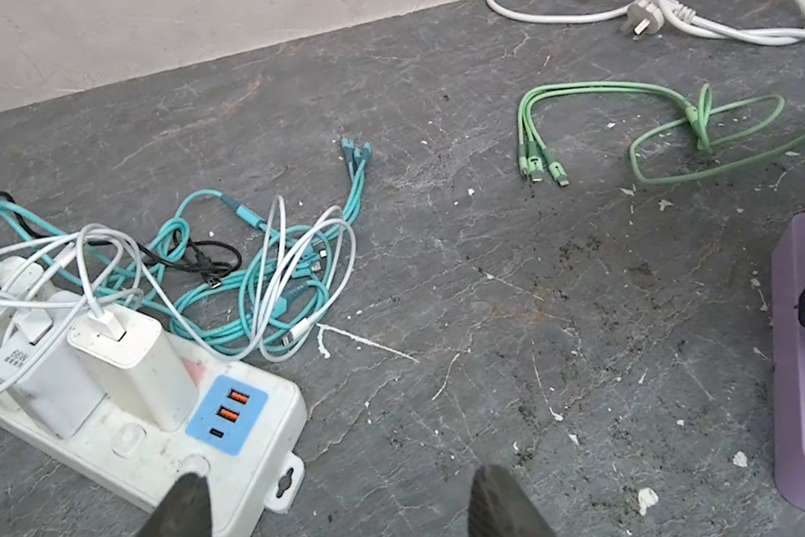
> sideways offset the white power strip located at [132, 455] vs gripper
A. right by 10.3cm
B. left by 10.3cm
B.
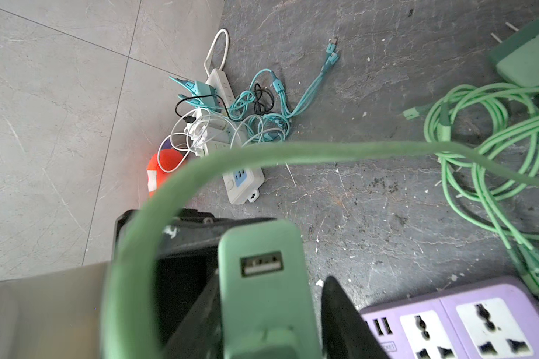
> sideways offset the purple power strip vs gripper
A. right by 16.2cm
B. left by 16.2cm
A.
